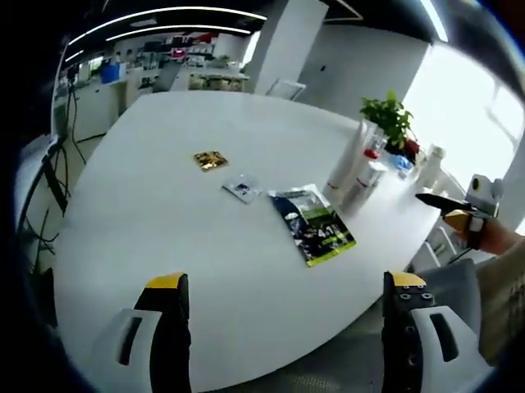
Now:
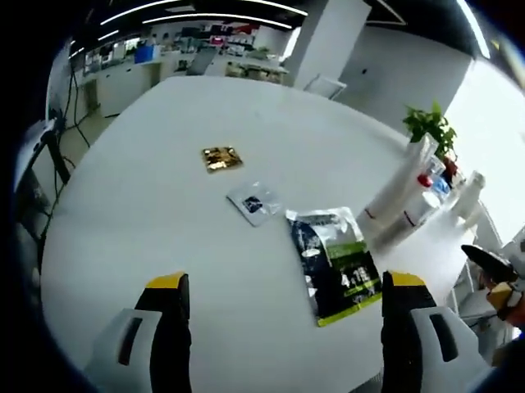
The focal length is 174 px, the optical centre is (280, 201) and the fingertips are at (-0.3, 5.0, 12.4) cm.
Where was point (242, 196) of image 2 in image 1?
[233, 184]
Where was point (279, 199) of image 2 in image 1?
[260, 184]
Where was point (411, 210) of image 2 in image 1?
[362, 176]
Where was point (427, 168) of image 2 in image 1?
[371, 144]
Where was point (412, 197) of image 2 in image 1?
[362, 167]
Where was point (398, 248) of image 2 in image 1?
[361, 210]
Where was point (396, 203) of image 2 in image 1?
[350, 174]
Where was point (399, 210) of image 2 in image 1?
[353, 178]
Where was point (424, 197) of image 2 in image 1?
[370, 165]
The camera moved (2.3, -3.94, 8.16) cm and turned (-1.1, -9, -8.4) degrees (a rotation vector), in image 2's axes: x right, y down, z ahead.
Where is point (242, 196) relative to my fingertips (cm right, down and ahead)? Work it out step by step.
Match in image 1: (233, 184)
Lens distortion: small
Corrected for the turn = (233, 184) rotated by (1.1, 9, 8.4) degrees = (264, 177)
Shift in x = 264 − 242 = 22 px
Pixels from centre = 264 − 280 = -16 px
Depth = (focal length × move right − pixels from centre × move ahead) / shift = (174 × 2.3 − (-16) × 8.16) / 22 = (400.2 − (-130.56)) / 22 = 530.76 / 22 = 24.1 cm
Right of the camera = (x − centre x) × depth / focal length = (242 − 280) × 24.1 / 174 = -5.3 cm
Down from the camera = (y − centre y) × depth / focal length = (196 − 201) × 24.1 / 174 = -0.7 cm
Offset = (right, down, depth) − fingertips = (-5.3, -0.7, 24.1) − (-0.3, 5.0, 12.4) = (-5.0, -5.7, 11.7) cm
Between the fingers? no
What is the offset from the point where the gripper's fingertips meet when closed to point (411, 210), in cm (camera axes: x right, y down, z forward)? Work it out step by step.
Match in image 1: (362, 176)
Lens distortion: too large to triangulate
Depth by eye ≈ 18.9 cm
Right of the camera ≈ 18.0 cm
Down from the camera ≈ 1.2 cm
Offset = (right, down, depth) − fingertips = (18.0, 1.2, 18.9) − (-0.3, 5.0, 12.4) = (18.3, -3.8, 6.5) cm
Between the fingers? no
